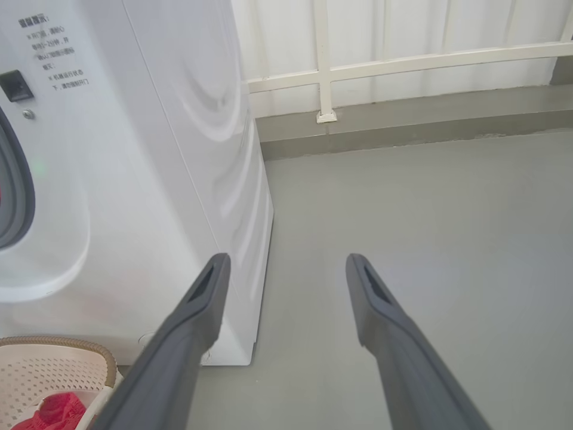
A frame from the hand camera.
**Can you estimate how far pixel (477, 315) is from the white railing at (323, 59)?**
Looks like 28.7 in.

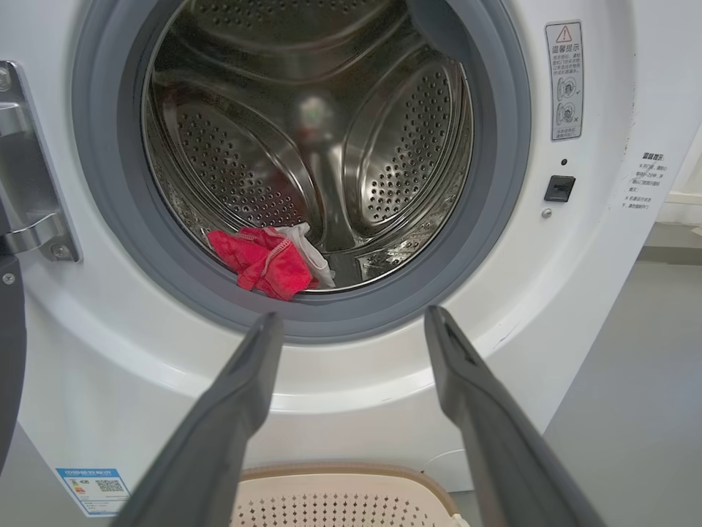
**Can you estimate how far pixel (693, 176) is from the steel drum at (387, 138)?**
Looks like 50.0 in.

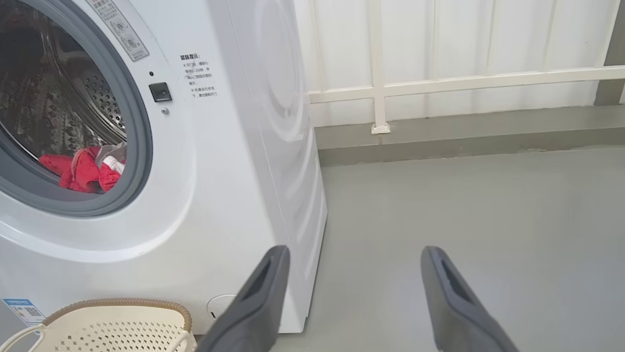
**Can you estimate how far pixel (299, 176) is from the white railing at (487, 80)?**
Looks like 30.5 in.

